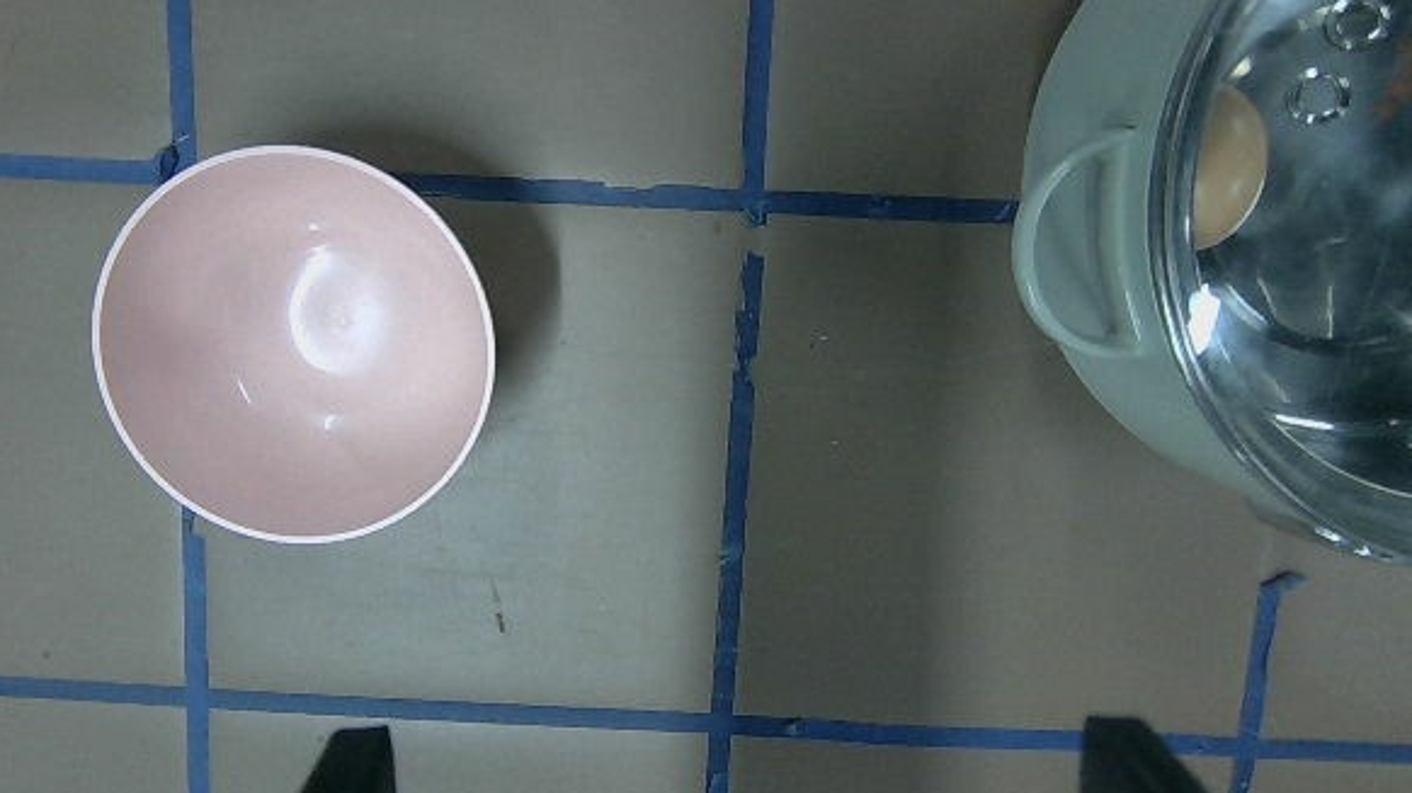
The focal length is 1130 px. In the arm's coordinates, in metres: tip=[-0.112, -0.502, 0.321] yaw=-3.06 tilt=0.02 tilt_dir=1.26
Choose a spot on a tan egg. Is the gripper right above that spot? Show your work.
Tan egg: pixel (1231, 161)
Where the gripper would land: (683, 381)
Error right in the image ~ 0.191 m
Error up in the image ~ 0.086 m
Image right, in the arm's axes = (cos(yaw), sin(yaw)) = (cos(-3.06), sin(-3.06)) = (-0.997, -0.082)
Image up, in the arm's axes = (-sin(yaw), cos(yaw)) = (0.082, -0.997)
Move = error right * image right + error up * image up = 0.191 * (-0.997, -0.082) + 0.086 * (0.082, -0.997) = (-0.183, -0.101) m
Target = tip + move = (-0.112, -0.502) + (-0.183, -0.101) = (-0.295, -0.603) m
Distance to move = sqrt((-0.183)**2 + (-0.101)**2) = 0.209 m
Lined up (within 0.02 m)? 0.209 >= 0.02, so no
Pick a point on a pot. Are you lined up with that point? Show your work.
Pot: pixel (1214, 221)
Where the gripper would land: (683, 381)
Error right in the image ~ 0.186 m
Error up in the image ~ 0.065 m
Image right, in the arm's axes = (cos(yaw), sin(yaw)) = (cos(-3.06), sin(-3.06)) = (-0.997, -0.082)
Image up, in the arm's axes = (-sin(yaw), cos(yaw)) = (0.082, -0.997)
Move = error right * image right + error up * image up = 0.186 * (-0.997, -0.082) + 0.065 * (0.082, -0.997) = (-0.180, -0.080) m
Target = tip + move = (-0.112, -0.502) + (-0.180, -0.080) = (-0.292, -0.582) m
Distance to move = sqrt((-0.180)**2 + (-0.080)**2) = 0.197 m
Lined up (within 0.02 m)? 0.197 >= 0.02, so no
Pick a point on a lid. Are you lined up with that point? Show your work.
Lid: pixel (1279, 221)
Where the gripper would land: (683, 381)
Error right in the image ~ 0.228 m
Error up in the image ~ 0.064 m
Image right, in the arm's axes = (cos(yaw), sin(yaw)) = (cos(-3.06), sin(-3.06)) = (-0.997, -0.082)
Image up, in the arm's axes = (-sin(yaw), cos(yaw)) = (0.082, -0.997)
Move = error right * image right + error up * image up = 0.228 * (-0.997, -0.082) + 0.064 * (0.082, -0.997) = (-0.222, -0.083) m
Target = tip + move = (-0.112, -0.502) + (-0.222, -0.083) = (-0.334, -0.585) m
Distance to move = sqrt((-0.222)**2 + (-0.083)**2) = 0.237 m
Lined up (within 0.02 m)? 0.237 >= 0.02, so no
